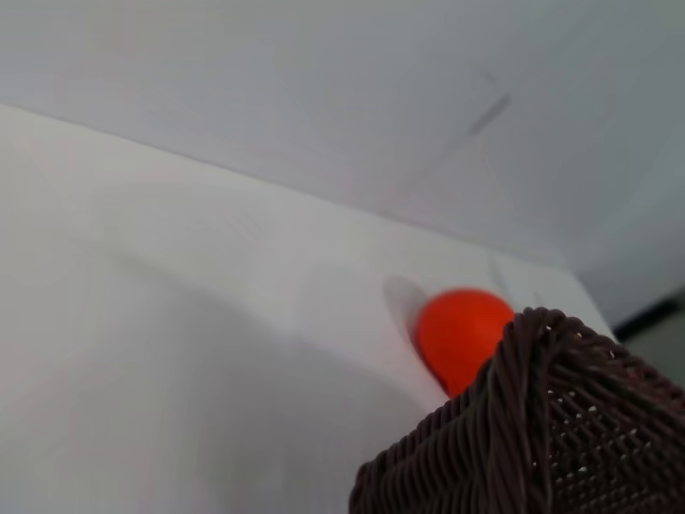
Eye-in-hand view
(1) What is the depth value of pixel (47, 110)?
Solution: 42.3 cm
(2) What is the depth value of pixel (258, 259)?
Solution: 46.7 cm
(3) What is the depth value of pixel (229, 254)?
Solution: 45.0 cm
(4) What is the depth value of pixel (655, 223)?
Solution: 82.4 cm
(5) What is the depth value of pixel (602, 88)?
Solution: 56.8 cm
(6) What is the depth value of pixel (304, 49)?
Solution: 43.9 cm
